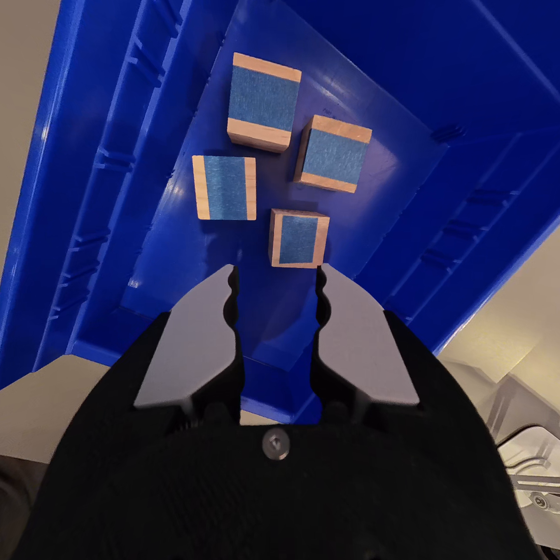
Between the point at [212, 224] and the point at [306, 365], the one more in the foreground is the point at [212, 224].
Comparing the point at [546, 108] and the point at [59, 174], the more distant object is the point at [546, 108].
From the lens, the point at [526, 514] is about 51.3 cm away.
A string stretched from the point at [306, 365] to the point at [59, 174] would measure 22.7 cm.
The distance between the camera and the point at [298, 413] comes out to 21.9 cm.
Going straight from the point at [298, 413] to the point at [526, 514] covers 71.3 cm.
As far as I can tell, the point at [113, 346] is 18.4 cm from the camera.
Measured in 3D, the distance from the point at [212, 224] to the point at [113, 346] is 12.4 cm.
